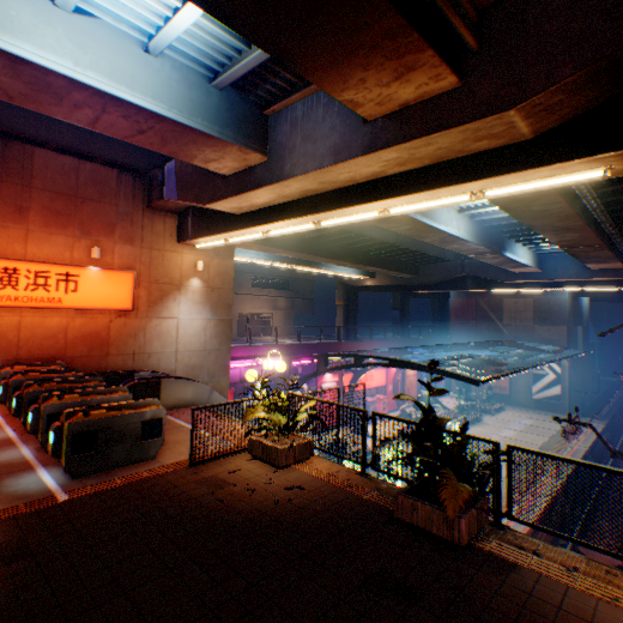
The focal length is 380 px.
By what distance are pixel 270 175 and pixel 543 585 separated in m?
9.90

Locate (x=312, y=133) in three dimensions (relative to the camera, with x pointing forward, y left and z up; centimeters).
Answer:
(959, 1, 460)

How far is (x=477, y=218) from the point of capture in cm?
2207

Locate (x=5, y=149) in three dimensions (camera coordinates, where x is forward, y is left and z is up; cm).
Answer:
(1195, 1040, 552)

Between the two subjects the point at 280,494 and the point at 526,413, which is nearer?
the point at 280,494

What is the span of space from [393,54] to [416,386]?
40.4 m

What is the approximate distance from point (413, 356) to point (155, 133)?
935 inches

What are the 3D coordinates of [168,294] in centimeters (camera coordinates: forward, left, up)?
(1663, 641, 81)

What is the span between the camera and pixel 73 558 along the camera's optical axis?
4911 mm

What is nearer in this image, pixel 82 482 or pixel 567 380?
pixel 82 482

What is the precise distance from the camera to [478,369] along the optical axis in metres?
48.1

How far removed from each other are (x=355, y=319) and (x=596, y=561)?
44.8m

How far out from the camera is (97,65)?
7204 mm

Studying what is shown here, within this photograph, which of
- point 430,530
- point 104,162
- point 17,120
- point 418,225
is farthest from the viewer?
point 418,225

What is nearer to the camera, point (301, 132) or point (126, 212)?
point (301, 132)

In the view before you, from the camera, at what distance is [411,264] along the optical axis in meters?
40.9

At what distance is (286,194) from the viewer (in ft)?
37.5

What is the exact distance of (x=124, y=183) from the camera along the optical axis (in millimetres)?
14959

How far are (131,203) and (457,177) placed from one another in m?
12.7

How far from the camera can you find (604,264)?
30084 millimetres

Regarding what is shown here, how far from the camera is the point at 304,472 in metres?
8.04

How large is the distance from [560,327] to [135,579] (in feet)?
156

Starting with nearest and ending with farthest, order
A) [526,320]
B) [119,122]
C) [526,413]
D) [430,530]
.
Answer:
[430,530], [119,122], [526,413], [526,320]
